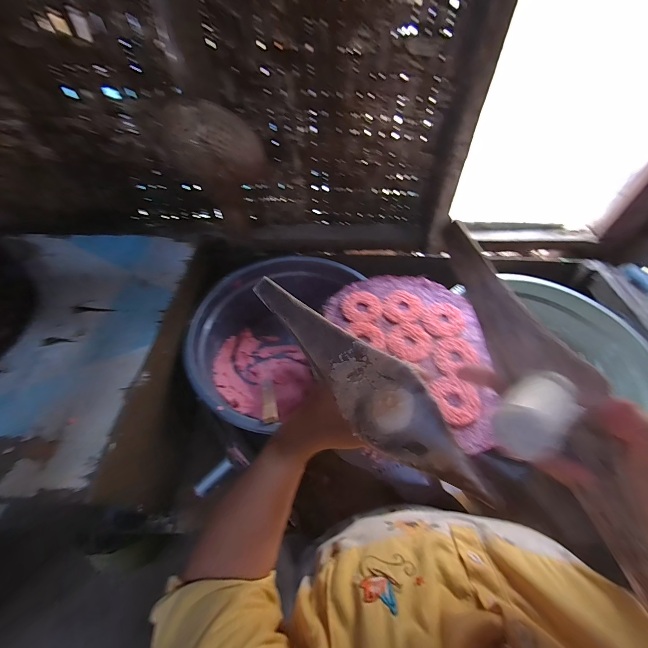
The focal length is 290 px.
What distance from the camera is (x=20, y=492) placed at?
1.166 feet

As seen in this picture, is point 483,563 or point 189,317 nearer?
point 483,563

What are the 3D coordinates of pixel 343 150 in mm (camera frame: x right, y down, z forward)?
(48, -425, 709)

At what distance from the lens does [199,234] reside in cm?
69.2

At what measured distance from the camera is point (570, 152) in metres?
1.010

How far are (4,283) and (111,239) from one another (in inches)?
8.80

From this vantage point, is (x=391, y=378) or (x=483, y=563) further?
(x=483, y=563)

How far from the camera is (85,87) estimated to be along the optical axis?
1.924ft

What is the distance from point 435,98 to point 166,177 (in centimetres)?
66.2

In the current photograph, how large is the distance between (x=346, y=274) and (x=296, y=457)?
492 mm

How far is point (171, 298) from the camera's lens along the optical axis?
1.769ft

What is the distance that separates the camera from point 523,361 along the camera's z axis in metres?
0.232

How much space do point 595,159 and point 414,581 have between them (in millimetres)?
1307

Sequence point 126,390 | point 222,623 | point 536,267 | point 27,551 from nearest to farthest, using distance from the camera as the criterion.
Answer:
point 222,623
point 126,390
point 536,267
point 27,551

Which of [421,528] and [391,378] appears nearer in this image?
[391,378]

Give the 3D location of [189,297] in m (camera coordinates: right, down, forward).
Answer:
(-0.273, -0.054, 0.588)

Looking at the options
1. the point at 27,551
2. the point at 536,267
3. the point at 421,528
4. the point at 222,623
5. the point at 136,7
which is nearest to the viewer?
the point at 222,623

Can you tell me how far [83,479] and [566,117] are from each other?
1.535 metres

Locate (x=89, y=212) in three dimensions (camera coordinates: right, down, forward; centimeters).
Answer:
(-68.3, -32.3, 84.1)

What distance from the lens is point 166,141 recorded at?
66.6 cm

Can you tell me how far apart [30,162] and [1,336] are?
21.30 inches

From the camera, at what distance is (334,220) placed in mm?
854

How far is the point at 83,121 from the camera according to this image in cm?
63.4
